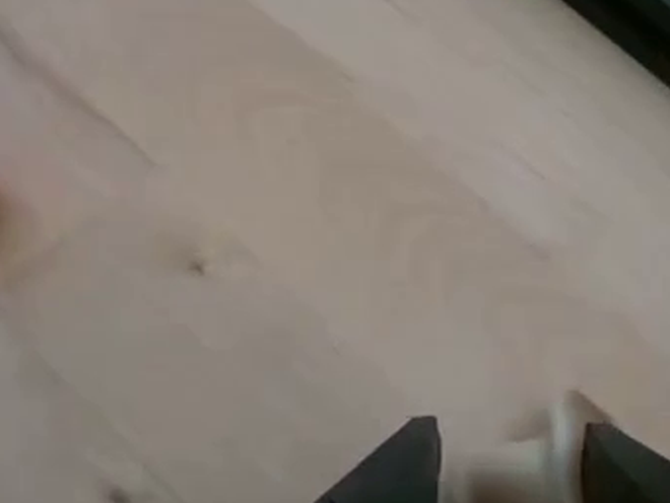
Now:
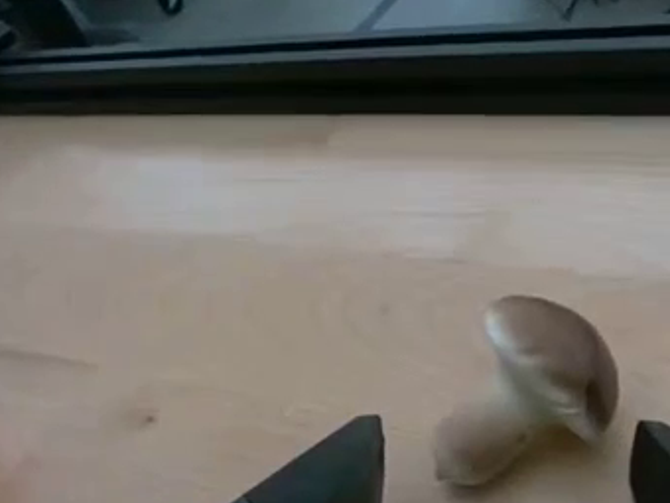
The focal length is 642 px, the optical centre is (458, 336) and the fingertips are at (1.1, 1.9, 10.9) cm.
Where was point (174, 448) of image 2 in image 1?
[216, 316]
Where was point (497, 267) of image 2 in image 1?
[571, 283]
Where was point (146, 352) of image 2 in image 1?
[211, 179]
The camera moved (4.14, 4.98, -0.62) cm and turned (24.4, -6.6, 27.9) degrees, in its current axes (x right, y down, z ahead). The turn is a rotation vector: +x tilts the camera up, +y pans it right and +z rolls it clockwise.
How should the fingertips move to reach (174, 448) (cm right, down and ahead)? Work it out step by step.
Same point in image 1: (216, 316)
Lens distortion: small
Without the rotation = (216, 316) rotated by (-24.4, 6.6, -27.9) degrees = (362, 701)
Disparity in y = 701 − 448 = 253 px
Pixels from centre = 701 − 336 = 365 px
Depth = (focal length × move down − pixels from centre × move ahead) / disparity = (642 × 4.98 − 365 × (-0.62)) / 253 = (3197.16 − (-226.3)) / 253 = 3423.46 / 253 = 13.5 cm
Right of the camera = (x − centre x) × depth / focal length = (174 − 458) × 13.5 / 642 = -6.0 cm
Down from the camera = (y − centre y) × depth / focal length = (448 − 336) × 13.5 / 642 = 2.4 cm
From the fingertips = (right, down, depth) − fingertips = (-6.0, 2.4, 13.5) − (1.1, 1.9, 10.9) = (-7.1, 0.5, 2.6) cm
Between the fingers? no
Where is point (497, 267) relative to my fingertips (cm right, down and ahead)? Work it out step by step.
Same point in image 1: (571, 283)
Lens distortion: small
Without the rotation = (571, 283) rotated by (-24.4, 6.6, -27.9) degrees = (681, 486)
Disparity in y = 486 − 267 = 219 px
Pixels from centre = 486 − 336 = 150 px
Depth = (focal length × move down − pixels from centre × move ahead) / disparity = (642 × 4.98 − 150 × (-0.62)) / 219 = (3197.16 − (-93)) / 219 = 3290.16 / 219 = 15.0 cm
Right of the camera = (x − centre x) × depth / focal length = (497 − 458) × 15.0 / 642 = 0.9 cm
Down from the camera = (y − centre y) × depth / focal length = (267 − 336) × 15.0 / 642 = -1.6 cm
From the fingertips = (right, down, depth) − fingertips = (0.9, -1.6, 15.0) − (1.1, 1.9, 10.9) = (-0.2, -3.5, 4.1) cm
Between the fingers? no
